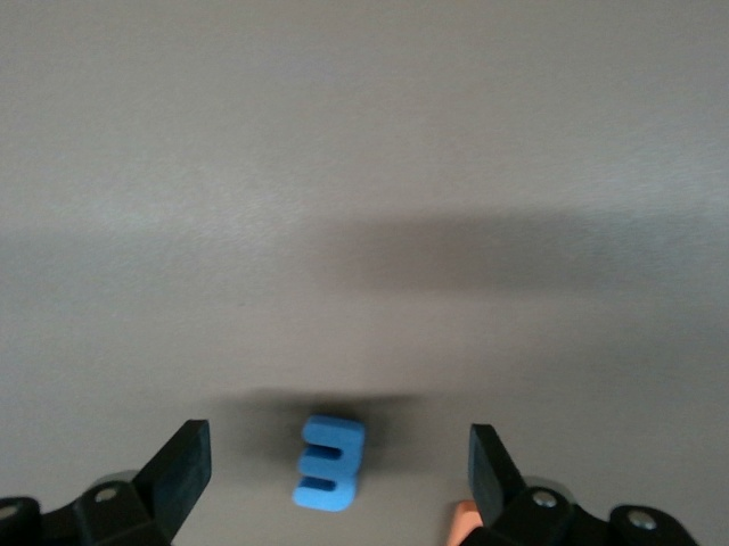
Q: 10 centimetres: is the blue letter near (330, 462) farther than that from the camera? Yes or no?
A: Yes.
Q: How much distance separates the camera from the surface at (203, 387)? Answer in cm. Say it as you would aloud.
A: Eighteen centimetres.
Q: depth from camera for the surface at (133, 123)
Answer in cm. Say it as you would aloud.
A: Seventeen centimetres.
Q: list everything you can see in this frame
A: A blue character-shaped piece, part of an orange object, and two black gripper fingers over a plain grey surface.
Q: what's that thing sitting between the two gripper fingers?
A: a blue piece shaped like a 3 or E
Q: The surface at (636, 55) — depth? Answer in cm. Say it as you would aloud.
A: Sixteen centimetres.
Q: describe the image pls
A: A wrist camera view of a plain greyish surface with soft shadows, where an open black gripper is positioned around a small blue character-shaped piece, with a bit of something orange by the right finger.
